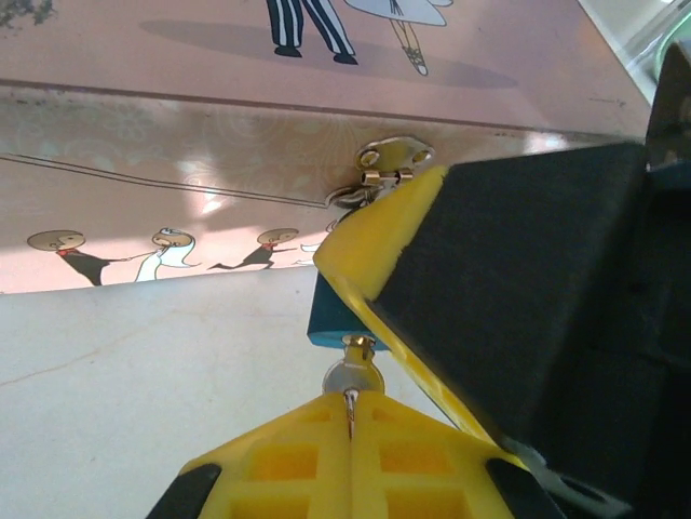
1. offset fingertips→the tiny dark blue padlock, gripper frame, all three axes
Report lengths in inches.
left by 0.1 in, up by 0.7 in and forward by 0.4 in
